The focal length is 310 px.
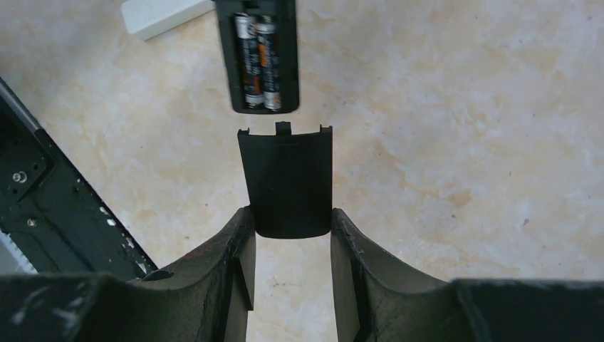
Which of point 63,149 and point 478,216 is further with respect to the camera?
point 63,149

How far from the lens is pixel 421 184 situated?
28.4 cm

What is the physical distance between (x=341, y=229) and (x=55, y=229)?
38.5cm

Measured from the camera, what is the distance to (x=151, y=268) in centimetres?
33.4

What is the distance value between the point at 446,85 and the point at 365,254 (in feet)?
0.80

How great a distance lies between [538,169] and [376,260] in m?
0.26

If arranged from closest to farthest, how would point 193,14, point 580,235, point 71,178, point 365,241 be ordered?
point 365,241 → point 580,235 → point 193,14 → point 71,178

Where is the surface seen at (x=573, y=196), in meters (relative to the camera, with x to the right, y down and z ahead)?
(0.233, 0.020, 0.262)

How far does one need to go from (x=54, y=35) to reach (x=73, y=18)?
0.03 meters

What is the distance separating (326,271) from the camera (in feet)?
0.99

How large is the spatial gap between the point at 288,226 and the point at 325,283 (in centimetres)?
18.0

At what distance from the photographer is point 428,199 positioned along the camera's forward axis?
0.930 ft

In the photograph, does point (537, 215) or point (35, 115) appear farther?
point (35, 115)

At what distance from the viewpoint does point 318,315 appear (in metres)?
0.30

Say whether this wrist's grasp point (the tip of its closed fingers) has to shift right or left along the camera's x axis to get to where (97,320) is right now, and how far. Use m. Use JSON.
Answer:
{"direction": "left", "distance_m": 0.019}

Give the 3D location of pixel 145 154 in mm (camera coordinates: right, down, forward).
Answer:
(-171, -20, 336)

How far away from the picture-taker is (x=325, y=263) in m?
0.30

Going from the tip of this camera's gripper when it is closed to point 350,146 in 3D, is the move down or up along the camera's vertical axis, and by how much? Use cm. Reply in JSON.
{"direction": "up", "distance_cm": 4.6}

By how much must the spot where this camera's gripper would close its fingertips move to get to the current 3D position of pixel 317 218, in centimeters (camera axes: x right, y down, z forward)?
(1.1, 0.0, -0.8)

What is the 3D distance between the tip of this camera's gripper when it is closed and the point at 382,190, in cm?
16.3

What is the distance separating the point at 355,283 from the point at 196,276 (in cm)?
3.9

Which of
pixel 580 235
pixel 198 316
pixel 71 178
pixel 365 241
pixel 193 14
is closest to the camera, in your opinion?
pixel 198 316

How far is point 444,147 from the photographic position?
0.919 ft

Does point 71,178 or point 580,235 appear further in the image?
point 71,178

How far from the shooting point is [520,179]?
269 mm

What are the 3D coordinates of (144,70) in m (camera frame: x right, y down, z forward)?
(-0.172, -0.112, 0.335)

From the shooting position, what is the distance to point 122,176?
341 mm
